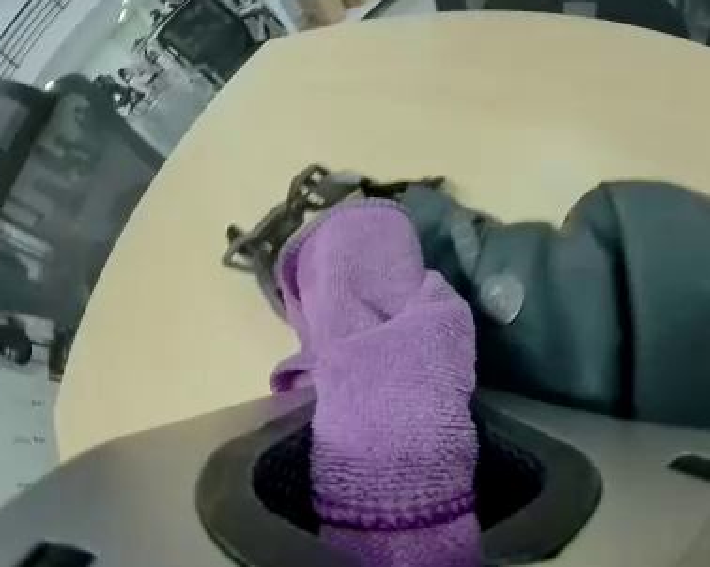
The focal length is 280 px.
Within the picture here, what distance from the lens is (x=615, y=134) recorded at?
122 mm

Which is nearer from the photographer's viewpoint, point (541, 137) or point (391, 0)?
point (541, 137)

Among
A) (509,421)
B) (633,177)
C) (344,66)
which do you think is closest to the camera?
(509,421)

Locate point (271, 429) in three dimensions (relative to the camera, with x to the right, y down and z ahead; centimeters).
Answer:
(-2.4, 4.2, 7.9)

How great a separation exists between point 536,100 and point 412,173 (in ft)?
0.36

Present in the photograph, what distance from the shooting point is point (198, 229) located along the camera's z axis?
317 mm

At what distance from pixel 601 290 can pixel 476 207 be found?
0.325 ft

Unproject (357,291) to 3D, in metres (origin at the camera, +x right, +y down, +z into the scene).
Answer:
(0.001, 0.003, 0.099)

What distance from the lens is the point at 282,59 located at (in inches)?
15.21

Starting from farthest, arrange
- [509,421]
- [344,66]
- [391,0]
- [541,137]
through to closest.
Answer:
1. [391,0]
2. [344,66]
3. [541,137]
4. [509,421]

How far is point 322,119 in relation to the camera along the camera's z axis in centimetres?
26.7

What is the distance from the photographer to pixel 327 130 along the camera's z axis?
255 millimetres

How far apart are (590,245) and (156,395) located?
37.4 cm

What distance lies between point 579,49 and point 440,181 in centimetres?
18.3

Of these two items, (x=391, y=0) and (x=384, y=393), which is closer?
(x=384, y=393)

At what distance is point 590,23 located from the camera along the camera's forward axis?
14.3 centimetres

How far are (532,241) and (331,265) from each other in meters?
0.08

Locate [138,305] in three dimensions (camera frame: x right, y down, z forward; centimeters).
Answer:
(-29.5, 3.6, 34.8)

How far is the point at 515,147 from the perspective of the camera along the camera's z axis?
156mm

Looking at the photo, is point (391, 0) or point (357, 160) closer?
point (357, 160)

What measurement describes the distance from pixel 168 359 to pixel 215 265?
112mm

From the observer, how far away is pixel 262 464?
0.218 feet

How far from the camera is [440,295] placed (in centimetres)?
9.7
